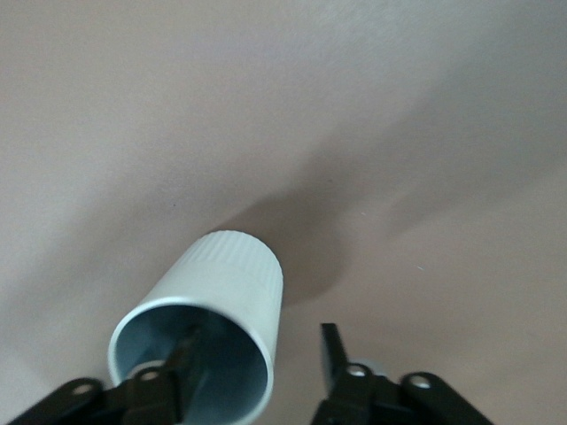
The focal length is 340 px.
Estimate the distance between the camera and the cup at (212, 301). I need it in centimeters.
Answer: 14.5
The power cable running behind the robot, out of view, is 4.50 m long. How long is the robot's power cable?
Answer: 4.50 m
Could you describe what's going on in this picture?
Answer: A pale cup lies on its side on a plain, greyish-beige surface, with its open end facing the camera. Two black gripper fingers with visible screws reach in from the bottom edge, and soft shadows spread across the surface behind the cup.
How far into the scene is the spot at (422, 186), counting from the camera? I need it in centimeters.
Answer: 22.2
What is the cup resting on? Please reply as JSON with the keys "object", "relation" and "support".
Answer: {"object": "cup", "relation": "on", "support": "plain greyish-beige surface"}
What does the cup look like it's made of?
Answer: Probably plastic
